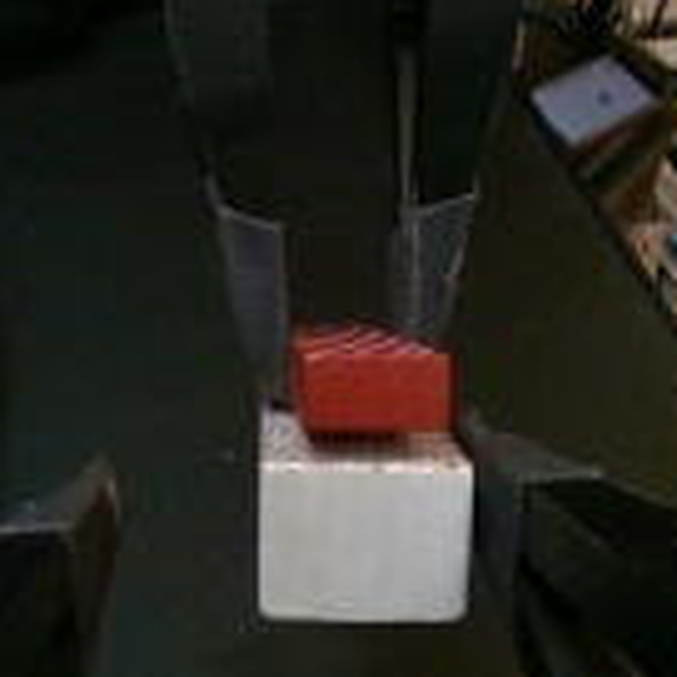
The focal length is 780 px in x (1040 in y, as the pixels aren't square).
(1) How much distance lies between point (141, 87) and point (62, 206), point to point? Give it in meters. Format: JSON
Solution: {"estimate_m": 0.092}
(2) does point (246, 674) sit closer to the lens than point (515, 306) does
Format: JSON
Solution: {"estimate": true}
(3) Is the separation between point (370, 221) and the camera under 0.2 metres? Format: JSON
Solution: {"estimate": false}
